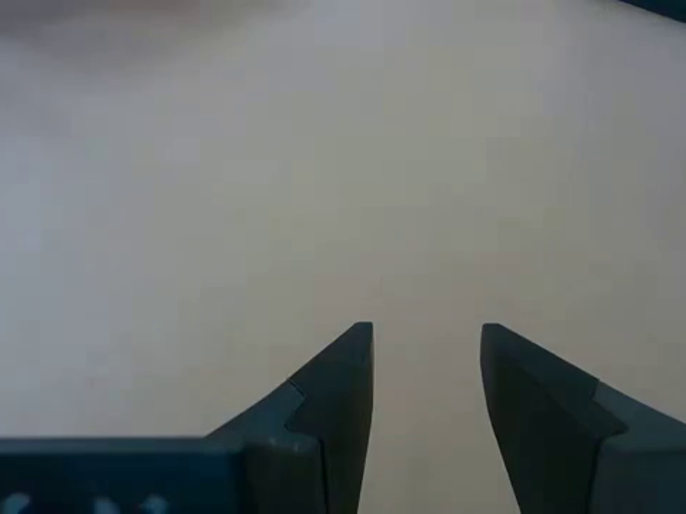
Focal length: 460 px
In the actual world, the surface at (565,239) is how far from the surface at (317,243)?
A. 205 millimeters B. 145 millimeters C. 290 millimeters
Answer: B
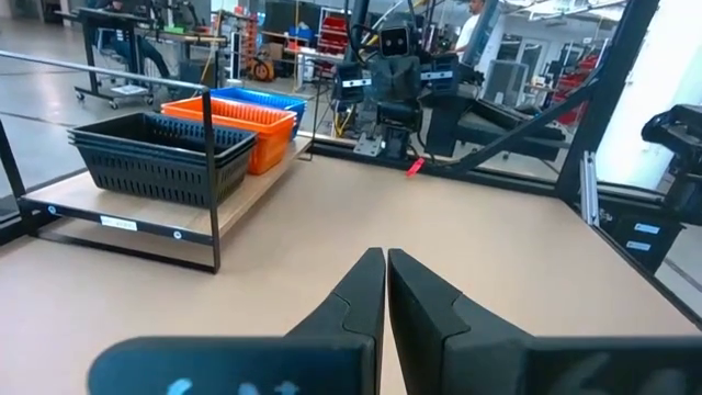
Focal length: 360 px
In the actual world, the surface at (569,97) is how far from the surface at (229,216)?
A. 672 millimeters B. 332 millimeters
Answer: A
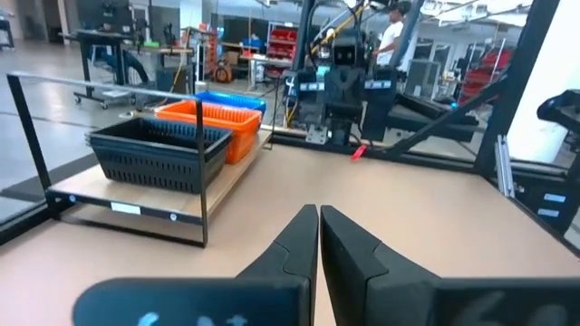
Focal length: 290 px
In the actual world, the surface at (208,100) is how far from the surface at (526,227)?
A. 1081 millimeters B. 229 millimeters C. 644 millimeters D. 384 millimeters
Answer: C
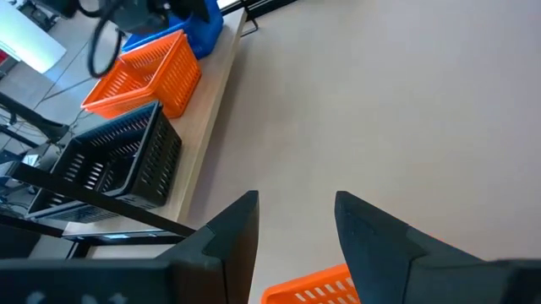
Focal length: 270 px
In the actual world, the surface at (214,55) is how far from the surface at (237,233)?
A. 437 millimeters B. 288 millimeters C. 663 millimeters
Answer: A
